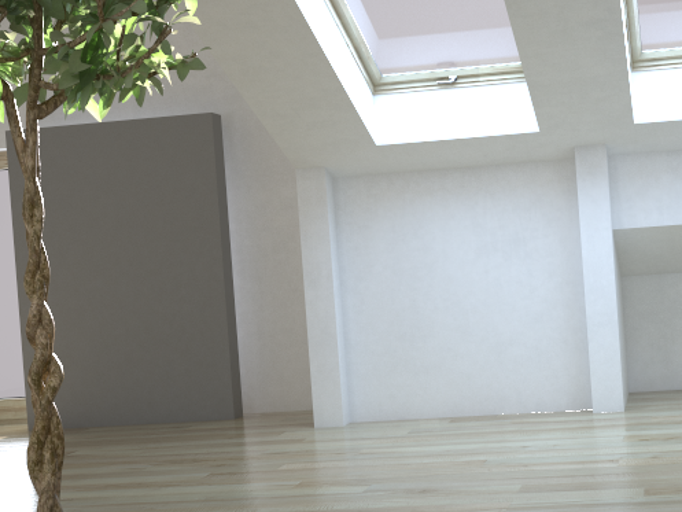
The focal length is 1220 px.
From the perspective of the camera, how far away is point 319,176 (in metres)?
8.15

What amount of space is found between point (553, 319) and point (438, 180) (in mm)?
1198

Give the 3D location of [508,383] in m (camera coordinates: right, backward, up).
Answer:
(1.11, -7.99, -0.85)

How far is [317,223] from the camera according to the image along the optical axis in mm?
8152

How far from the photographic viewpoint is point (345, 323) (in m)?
8.28

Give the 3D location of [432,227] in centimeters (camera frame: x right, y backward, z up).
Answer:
(61, -812, 19)

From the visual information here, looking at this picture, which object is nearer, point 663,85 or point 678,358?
point 663,85

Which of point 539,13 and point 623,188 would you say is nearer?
point 539,13

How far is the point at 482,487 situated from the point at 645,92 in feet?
9.97

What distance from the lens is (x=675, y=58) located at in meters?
7.31

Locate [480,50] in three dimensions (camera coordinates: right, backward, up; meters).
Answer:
(0.85, -7.40, 1.26)

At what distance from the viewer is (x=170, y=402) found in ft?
30.1

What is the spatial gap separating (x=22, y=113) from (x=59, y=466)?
8103 mm

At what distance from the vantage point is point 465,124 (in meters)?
7.65

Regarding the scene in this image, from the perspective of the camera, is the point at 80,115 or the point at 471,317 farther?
the point at 80,115

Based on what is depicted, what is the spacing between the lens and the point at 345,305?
27.2ft

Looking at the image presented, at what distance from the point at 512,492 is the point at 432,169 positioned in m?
3.21

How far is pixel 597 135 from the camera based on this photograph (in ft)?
24.7

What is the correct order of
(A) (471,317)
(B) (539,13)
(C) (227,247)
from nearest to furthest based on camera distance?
(B) (539,13), (A) (471,317), (C) (227,247)

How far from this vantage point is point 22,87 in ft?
7.27

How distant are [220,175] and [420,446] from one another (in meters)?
3.09

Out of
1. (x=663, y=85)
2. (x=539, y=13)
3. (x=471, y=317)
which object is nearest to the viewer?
(x=539, y=13)

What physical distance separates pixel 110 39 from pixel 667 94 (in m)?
5.94
